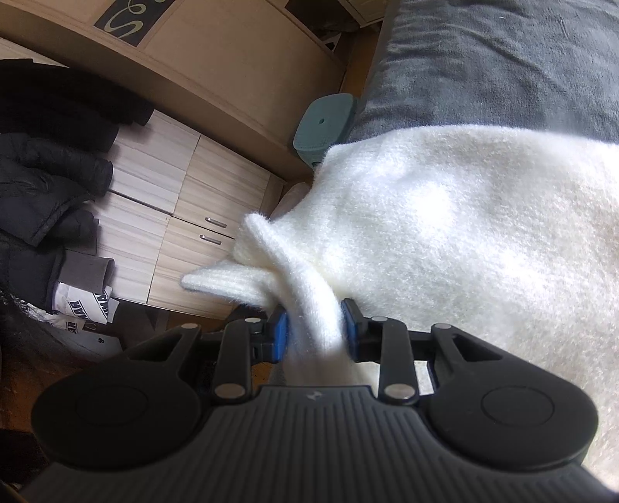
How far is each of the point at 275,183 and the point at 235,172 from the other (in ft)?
0.74

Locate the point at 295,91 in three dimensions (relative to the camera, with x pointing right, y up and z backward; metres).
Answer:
(-0.082, 0.652, -1.055)

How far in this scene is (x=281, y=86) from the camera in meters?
1.00

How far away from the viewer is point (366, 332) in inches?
4.15

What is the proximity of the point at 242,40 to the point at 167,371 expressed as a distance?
113.0cm

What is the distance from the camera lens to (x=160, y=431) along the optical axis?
0.146 ft

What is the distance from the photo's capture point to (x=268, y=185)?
1.30m

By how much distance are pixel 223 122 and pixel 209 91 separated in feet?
0.48

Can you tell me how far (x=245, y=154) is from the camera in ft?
3.87

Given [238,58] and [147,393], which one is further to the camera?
[238,58]

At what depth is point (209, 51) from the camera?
2.491 ft

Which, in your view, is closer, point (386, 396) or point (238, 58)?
point (386, 396)

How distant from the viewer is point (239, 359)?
0.240 feet

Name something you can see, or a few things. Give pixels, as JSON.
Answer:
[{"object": "white fuzzy sweater", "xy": [444, 217]}]

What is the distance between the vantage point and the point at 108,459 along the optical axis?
0.03m

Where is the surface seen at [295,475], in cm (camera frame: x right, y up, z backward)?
(-0.3, -3.9, -3.9)

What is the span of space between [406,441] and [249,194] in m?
1.27

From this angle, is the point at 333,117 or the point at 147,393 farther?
the point at 333,117
